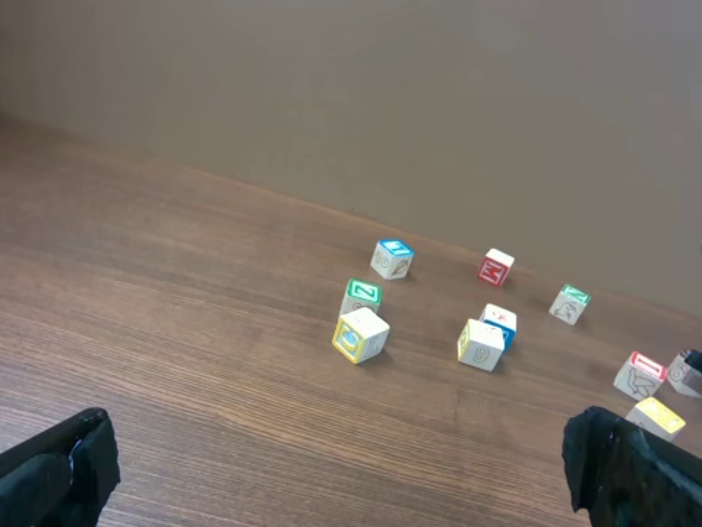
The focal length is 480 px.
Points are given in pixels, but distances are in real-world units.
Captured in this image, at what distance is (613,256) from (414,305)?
1.025 ft

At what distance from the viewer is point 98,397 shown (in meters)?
0.288

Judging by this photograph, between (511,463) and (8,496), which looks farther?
(511,463)

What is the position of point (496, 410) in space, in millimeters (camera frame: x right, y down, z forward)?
(114, 115, 372)

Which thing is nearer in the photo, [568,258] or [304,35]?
[304,35]

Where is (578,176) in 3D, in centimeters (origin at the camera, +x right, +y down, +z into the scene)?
(27.5, -10.5, 57.2)

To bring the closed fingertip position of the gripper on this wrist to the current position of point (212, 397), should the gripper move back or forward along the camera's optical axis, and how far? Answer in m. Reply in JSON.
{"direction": "forward", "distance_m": 0.216}

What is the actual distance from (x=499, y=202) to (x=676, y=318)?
28.0 cm

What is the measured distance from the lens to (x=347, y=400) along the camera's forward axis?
34.1 cm

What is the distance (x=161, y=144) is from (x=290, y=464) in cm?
48.8

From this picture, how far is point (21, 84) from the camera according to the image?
23.99 inches

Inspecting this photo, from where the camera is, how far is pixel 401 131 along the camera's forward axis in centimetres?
57.7

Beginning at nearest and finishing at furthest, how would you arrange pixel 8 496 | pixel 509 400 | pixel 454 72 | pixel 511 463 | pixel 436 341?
pixel 8 496 → pixel 511 463 → pixel 509 400 → pixel 436 341 → pixel 454 72

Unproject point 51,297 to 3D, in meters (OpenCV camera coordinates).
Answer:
(-0.224, 0.026, 0.352)

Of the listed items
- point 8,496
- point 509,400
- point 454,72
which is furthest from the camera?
point 454,72

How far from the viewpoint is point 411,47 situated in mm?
533

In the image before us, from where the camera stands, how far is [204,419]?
29.5cm

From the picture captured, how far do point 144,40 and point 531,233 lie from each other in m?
0.536

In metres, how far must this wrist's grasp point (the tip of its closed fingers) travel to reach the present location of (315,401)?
0.246

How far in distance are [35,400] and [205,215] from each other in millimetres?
281

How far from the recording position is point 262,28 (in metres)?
0.544

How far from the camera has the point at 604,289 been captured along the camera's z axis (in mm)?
634

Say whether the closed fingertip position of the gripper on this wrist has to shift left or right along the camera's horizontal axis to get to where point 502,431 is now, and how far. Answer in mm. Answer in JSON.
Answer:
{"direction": "right", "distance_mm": 115}

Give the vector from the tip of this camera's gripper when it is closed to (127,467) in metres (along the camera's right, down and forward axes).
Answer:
(-0.120, 0.077, 0.160)

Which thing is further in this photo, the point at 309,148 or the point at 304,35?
the point at 309,148

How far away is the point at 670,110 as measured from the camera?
52.7cm

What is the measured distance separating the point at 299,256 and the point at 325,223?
100mm
